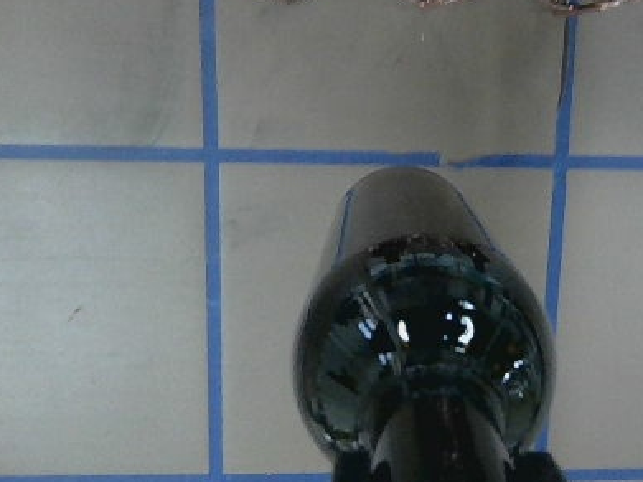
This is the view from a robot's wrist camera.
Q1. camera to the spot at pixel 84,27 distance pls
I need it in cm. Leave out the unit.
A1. 48.6

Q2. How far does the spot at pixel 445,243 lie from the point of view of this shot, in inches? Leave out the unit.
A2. 8.1

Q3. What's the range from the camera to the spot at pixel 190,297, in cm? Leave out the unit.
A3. 53.0

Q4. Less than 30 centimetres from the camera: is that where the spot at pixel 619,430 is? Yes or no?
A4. No.

